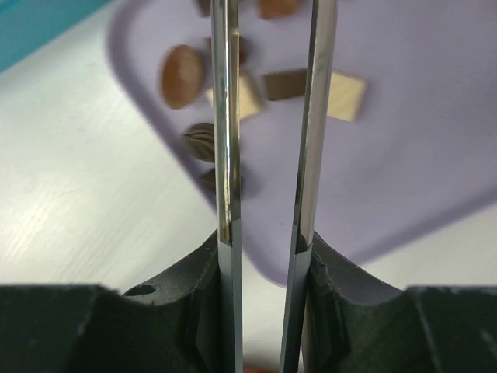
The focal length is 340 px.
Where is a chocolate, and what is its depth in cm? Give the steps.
Location: (286, 81)
Endpoints: (284, 72), (288, 98)
Span in pixels = √((288 - 284)² + (98 - 72)²) = 26 px
True span ≈ 1.4 cm
Distance = focal length × true span / span in pixels = 340 × 1.4 / 26 = 18.3 cm
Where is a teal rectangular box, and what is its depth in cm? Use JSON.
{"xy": [9, 26], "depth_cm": 17.5}
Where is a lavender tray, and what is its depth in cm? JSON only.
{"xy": [439, 151], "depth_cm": 20.8}
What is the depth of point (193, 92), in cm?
19.8
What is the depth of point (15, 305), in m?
0.033
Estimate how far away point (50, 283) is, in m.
0.293
